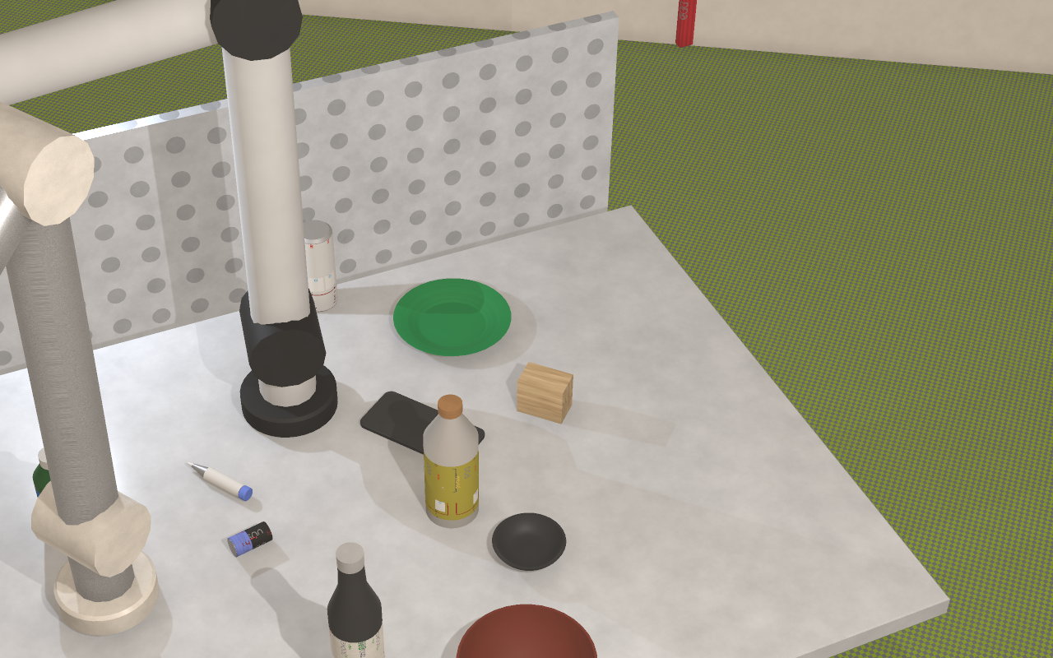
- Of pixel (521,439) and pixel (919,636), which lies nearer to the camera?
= pixel (521,439)
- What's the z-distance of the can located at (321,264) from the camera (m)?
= 2.38
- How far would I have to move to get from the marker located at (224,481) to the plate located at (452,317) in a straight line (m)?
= 0.44
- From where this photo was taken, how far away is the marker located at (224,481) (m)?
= 2.17
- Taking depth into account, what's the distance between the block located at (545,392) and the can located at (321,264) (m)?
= 0.38
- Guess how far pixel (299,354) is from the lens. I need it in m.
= 2.17
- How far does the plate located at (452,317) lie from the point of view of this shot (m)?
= 2.43
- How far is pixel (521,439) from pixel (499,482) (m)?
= 0.08
